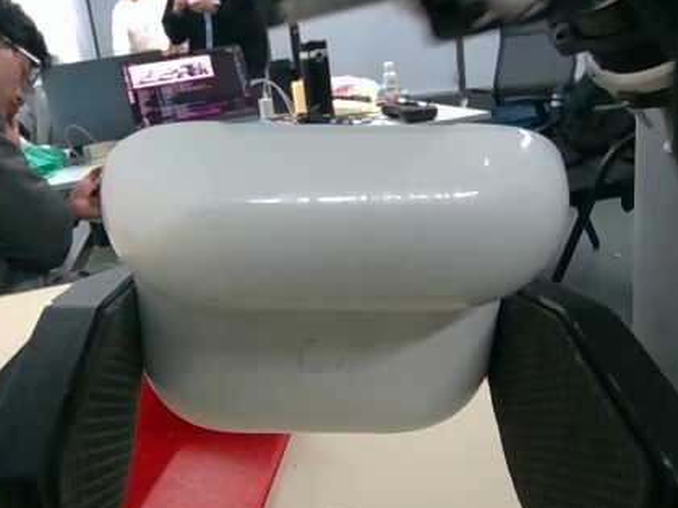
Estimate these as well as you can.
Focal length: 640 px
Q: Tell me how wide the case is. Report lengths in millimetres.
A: 49 millimetres
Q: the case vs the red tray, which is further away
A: the red tray
